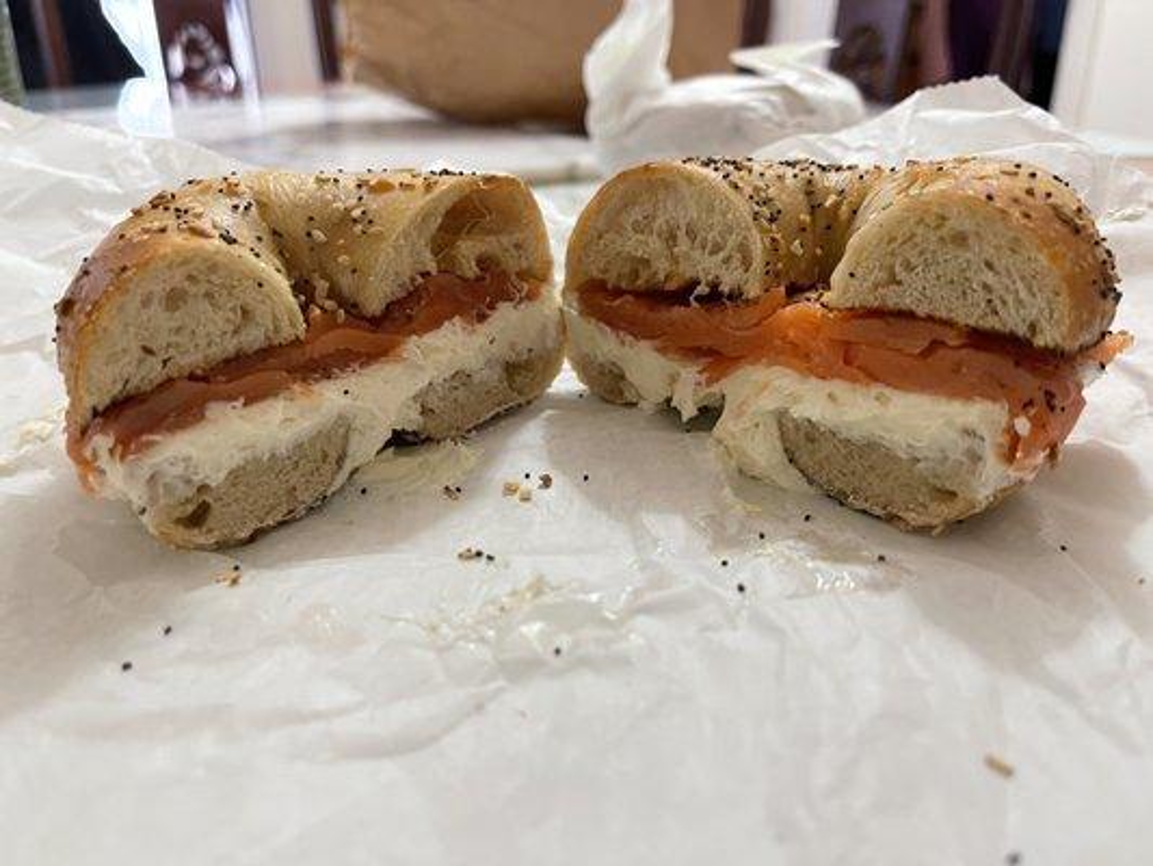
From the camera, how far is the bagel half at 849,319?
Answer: 29.1 cm.
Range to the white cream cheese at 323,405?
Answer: 29.8 cm.
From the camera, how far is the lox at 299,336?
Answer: 29.4 cm.
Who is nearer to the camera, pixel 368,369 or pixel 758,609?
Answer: Pixel 758,609.
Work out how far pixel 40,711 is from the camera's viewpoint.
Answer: 24.7 cm.
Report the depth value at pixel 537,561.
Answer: 28.0 cm.
